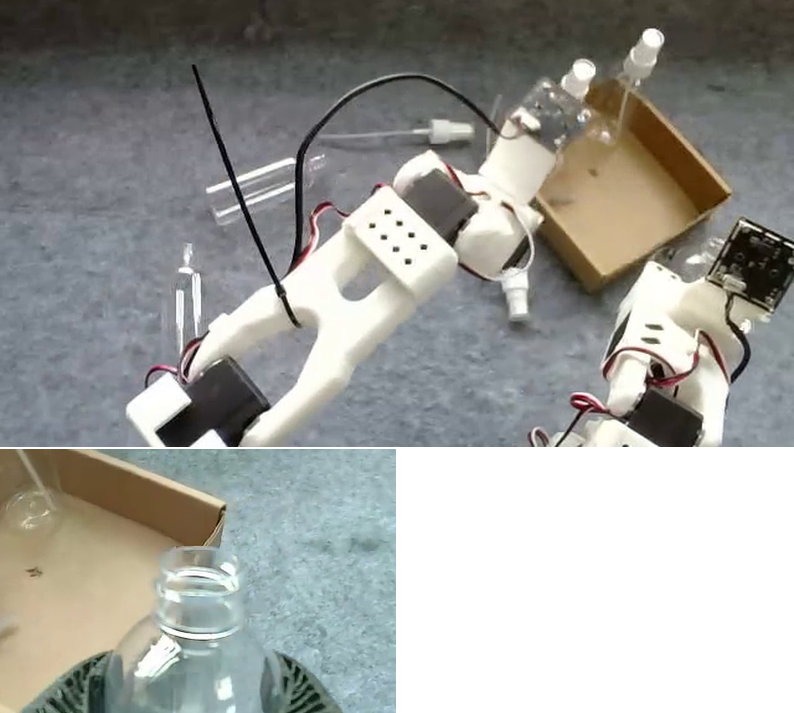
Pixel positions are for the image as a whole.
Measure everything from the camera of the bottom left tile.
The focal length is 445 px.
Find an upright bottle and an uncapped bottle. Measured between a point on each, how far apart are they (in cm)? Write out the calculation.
Upright bottle: pixel (193, 608), depth ≈ 10.7 cm
Uncapped bottle: pixel (193, 638), depth ≈ 10.7 cm
Difference across the image ≈ 0.7 cm
Depth difference = 10.7 - 10.7 = 0.0 cm
Total distance = sqrt(difference across the image^2 + depth difference^2) = sqrt(0.7^2 + 0.0^2) = 0.7 cm
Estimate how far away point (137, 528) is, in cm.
30.2
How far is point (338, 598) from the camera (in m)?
0.273
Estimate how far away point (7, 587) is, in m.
0.273
